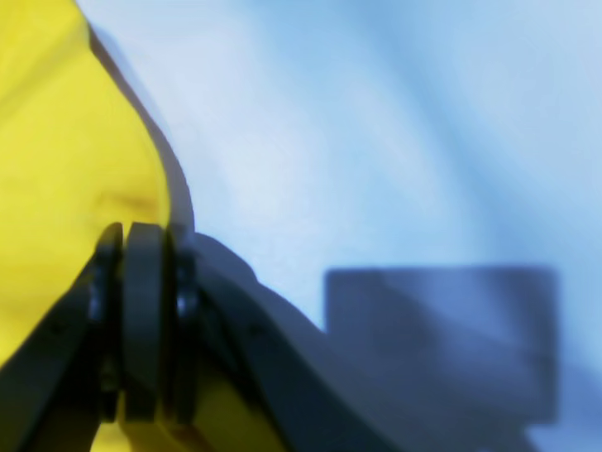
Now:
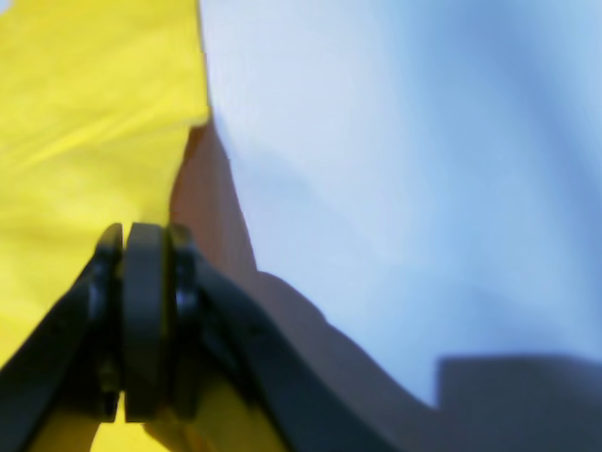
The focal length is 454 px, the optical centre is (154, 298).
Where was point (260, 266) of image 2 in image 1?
hidden
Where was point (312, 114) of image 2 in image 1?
[290, 212]
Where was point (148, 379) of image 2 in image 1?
on the gripper
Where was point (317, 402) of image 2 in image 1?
on the gripper
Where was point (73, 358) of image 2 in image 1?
on the gripper
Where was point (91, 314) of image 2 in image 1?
on the gripper
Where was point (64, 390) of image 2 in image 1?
on the gripper
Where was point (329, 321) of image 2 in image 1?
out of view
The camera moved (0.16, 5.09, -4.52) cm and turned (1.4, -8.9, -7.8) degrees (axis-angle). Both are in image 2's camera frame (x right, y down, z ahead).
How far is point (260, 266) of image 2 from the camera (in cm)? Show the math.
Match in image 1: hidden, so can't triangulate
Depth by eye ≈ 16.2 cm
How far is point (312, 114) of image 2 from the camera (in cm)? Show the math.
Match in image 1: (290, 212)
Lens distortion: small
Corrected for the turn = (290, 212) rotated by (-1.4, 8.9, 7.8) degrees = (381, 244)
Shift in y = 244 − 114 = 130 px
Pixels from centre = 244 − 298 = -54 px
Depth = (focal length × move down − pixels from centre × move ahead) ÷ shift = (454 × 5.09 − (-54) × (-4.52)) ÷ 130 = (2310.86 − 244.08) ÷ 130 = 2066.78 ÷ 130 = 15.9 cm
